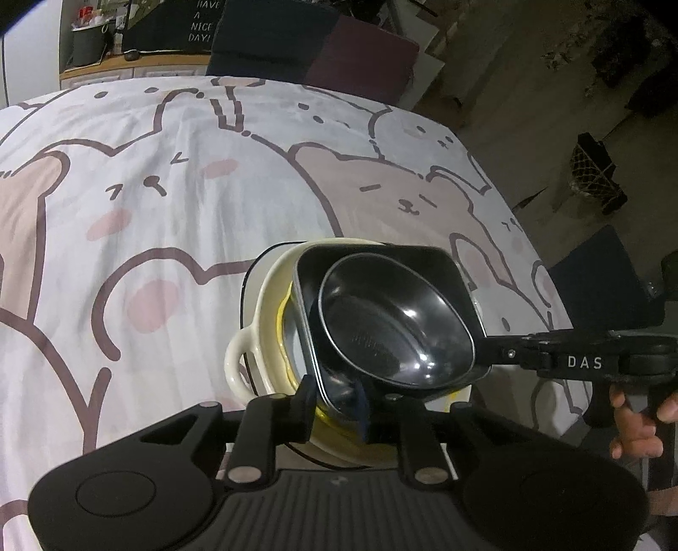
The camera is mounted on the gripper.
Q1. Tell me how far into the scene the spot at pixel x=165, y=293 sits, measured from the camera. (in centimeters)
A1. The spot at pixel x=165, y=293 sits about 23.8 centimeters away.

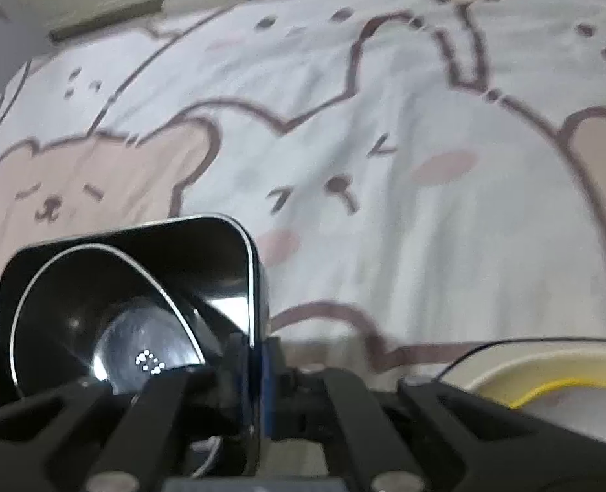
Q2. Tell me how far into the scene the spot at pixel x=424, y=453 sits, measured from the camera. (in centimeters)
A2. The spot at pixel x=424, y=453 sits about 7.4 centimeters away.

